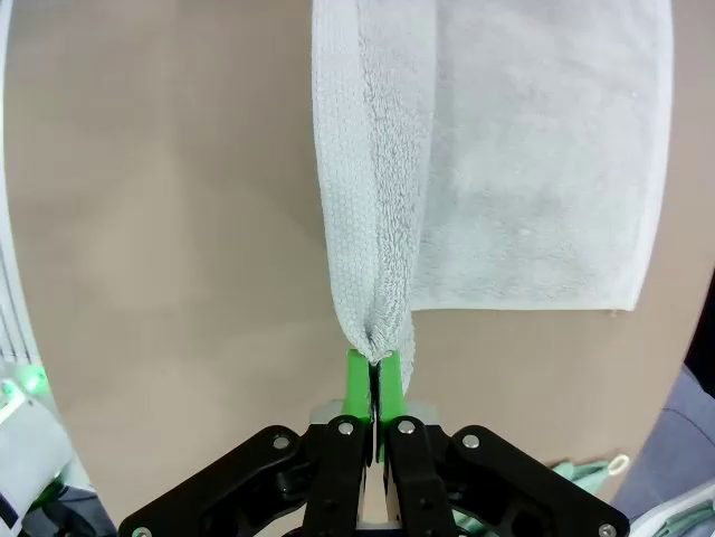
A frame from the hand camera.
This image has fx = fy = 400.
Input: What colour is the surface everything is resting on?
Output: The surface is beige.
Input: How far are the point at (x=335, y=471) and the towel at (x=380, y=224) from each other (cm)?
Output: ~7.9 cm
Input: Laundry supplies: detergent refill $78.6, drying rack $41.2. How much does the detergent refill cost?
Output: $78.6
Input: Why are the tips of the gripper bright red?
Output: They're green, not red.
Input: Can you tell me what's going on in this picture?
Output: A robotic gripper is pinching the corner of a folded cloth that lies on a plain flat surface.
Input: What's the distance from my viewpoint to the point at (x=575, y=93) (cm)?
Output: 21.8 cm.
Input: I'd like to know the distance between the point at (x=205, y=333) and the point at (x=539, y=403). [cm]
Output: 26.7 cm
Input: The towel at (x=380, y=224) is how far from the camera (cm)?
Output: Roughly 13.3 cm from the viewpoint.
